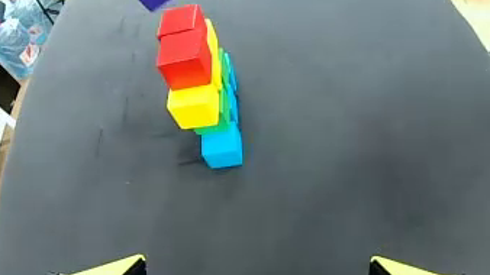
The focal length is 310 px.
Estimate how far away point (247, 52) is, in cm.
34.3
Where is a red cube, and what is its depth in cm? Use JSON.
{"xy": [186, 62], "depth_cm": 19.1}
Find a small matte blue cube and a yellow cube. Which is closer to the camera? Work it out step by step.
Small matte blue cube: pixel (221, 149), depth ≈ 25.6 cm
Yellow cube: pixel (192, 106), depth ≈ 20.8 cm
Comparison: 20.8 < 25.6
Answer: yellow cube
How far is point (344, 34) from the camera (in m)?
0.338
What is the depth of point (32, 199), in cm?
29.6
